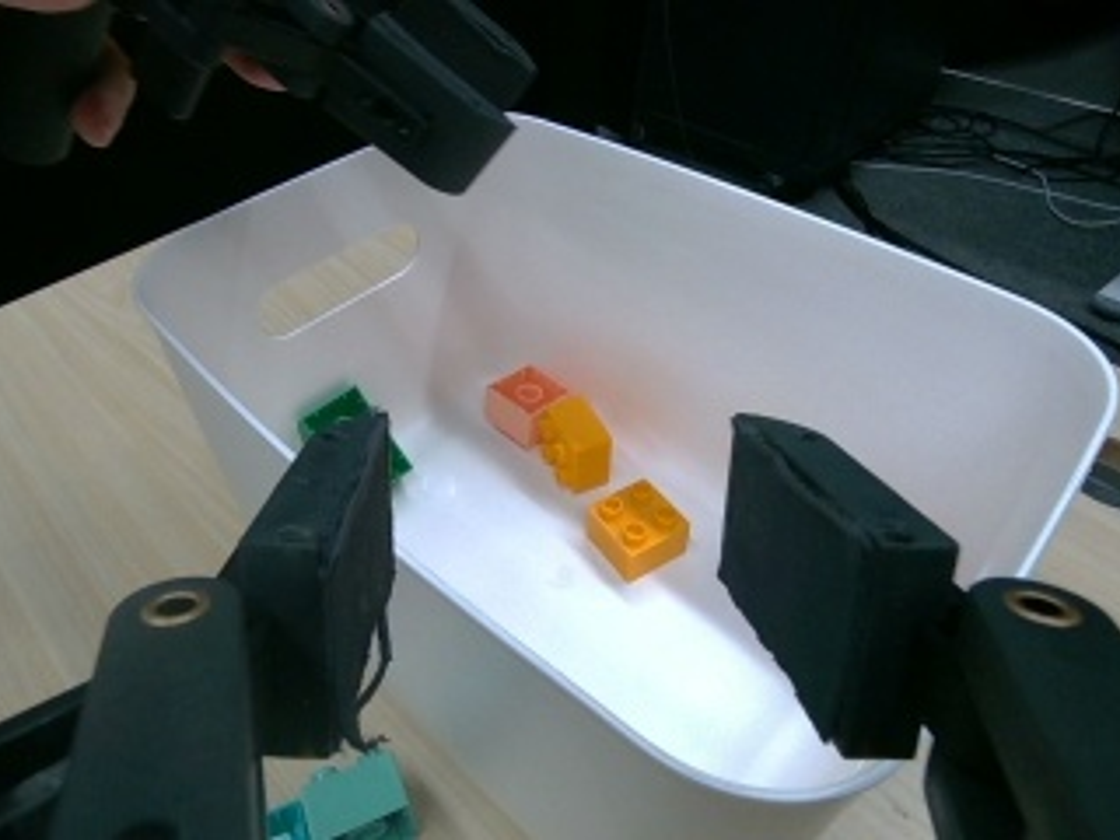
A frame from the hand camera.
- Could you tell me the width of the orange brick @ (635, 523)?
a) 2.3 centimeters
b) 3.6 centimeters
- b) 3.6 centimeters
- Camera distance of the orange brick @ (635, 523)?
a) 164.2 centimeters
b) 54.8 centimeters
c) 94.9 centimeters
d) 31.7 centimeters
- d) 31.7 centimeters
